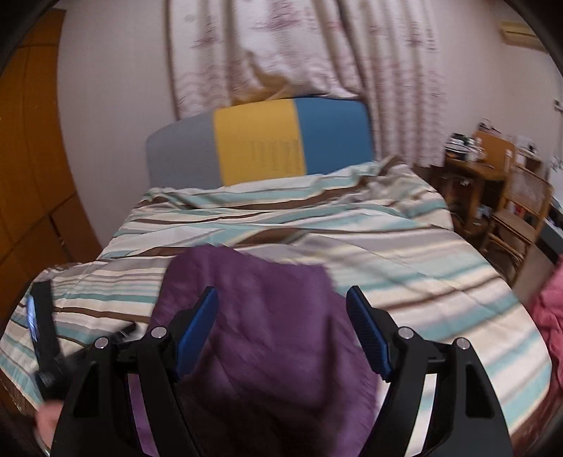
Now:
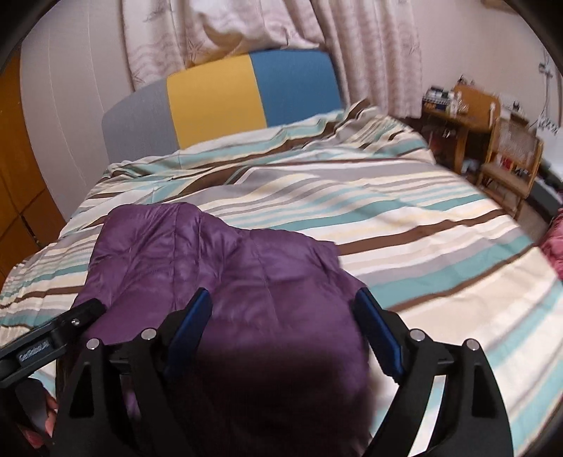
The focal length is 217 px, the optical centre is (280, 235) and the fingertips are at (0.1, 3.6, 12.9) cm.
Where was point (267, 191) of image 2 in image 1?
[323, 257]
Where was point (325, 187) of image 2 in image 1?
[366, 259]
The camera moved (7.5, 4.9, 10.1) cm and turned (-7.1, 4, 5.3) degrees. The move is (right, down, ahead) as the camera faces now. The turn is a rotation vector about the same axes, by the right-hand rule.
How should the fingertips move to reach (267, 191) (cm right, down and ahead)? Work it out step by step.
Match in image 1: (323, 257)
Lens distortion: small
Without the rotation = (323, 257) rotated by (7.1, -4, -5.3) degrees = (308, 227)
Parallax in x = 308 − 267 = 41 px
Pixels from centre = 308 − 280 = 28 px
Depth = (focal length × move right − pixels from centre × move ahead) / parallax = (217 × 7.5 − 28 × 10.1) / 41 = (1627.5 − 282.8) / 41 = 1344.7 / 41 = 32.8 cm
Right of the camera ≈ -2.0 cm
Down from the camera ≈ -6.9 cm
From the fingertips = (right, down, depth) − fingertips = (-2.0, -6.9, 32.8) − (0.1, 3.6, 12.9) = (-2.1, -10.5, 19.9) cm
Would the fingertips close on that exact spot? no
